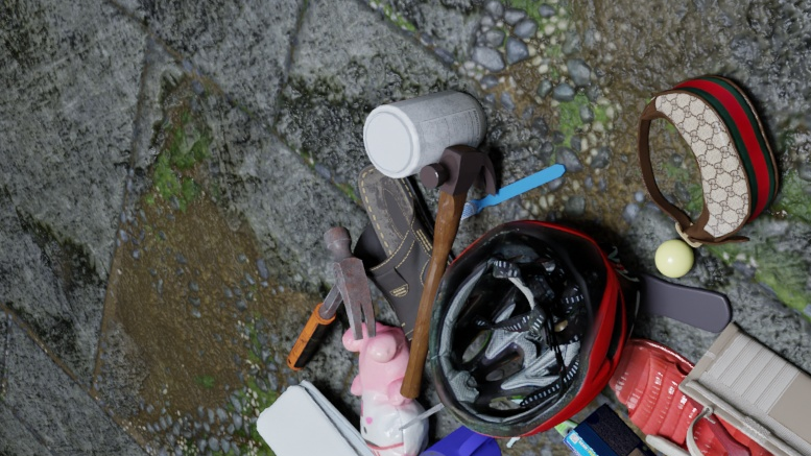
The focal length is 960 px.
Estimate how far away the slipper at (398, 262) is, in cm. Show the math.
Edges: (414, 179), (406, 336)
True span parallel to the image plane ≈ 19.5 cm
Span in pixels = sqrt((414 - 406)^2 + (336 - 179)^2) = 157 px
Distance from the camera = focal length * true span / span in pixels = 960 * 19.5 / 157 = 119.2 cm
